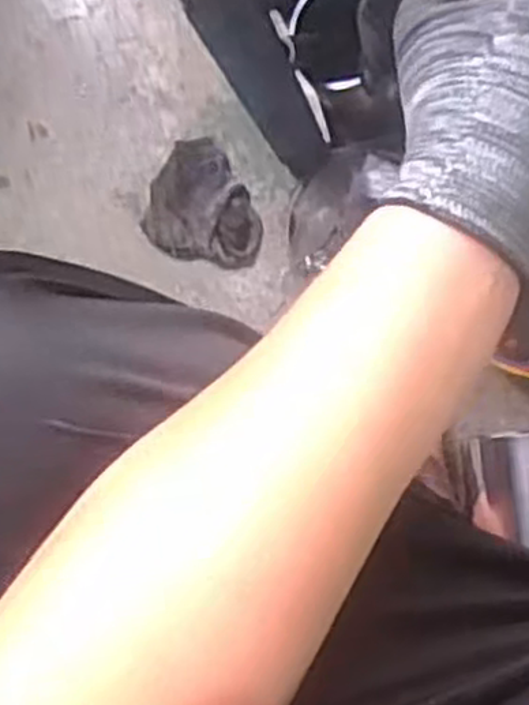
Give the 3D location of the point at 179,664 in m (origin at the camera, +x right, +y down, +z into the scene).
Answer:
(-0.026, 0.093, 0.272)

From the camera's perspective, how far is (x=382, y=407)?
1.012 feet

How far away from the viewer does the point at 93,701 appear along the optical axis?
268mm

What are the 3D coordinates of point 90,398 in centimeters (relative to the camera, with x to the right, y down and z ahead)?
(-6.3, 1.8, 34.8)

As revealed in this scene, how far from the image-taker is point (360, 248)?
323mm

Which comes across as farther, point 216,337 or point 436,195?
point 216,337

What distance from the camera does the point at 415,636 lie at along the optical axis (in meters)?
0.409

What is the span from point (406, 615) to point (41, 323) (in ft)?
0.665

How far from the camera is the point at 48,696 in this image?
0.880 ft

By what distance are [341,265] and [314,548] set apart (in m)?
0.099

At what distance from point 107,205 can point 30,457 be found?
528 mm

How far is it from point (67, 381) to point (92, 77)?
58.0 cm

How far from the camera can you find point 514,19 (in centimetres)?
31.7

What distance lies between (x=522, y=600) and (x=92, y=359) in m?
0.231

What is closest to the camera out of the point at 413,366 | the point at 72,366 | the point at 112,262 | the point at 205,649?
the point at 205,649

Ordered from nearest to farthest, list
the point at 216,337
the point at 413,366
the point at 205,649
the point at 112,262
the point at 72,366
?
the point at 205,649 < the point at 413,366 < the point at 72,366 < the point at 216,337 < the point at 112,262

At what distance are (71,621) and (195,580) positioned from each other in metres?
0.039

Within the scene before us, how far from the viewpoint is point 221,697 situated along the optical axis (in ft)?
0.897

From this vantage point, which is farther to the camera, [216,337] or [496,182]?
[216,337]

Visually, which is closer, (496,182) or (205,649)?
(205,649)

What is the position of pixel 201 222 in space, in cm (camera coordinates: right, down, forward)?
(-5.2, -10.6, 81.6)

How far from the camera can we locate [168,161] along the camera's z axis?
0.825 metres

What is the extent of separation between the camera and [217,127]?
840mm
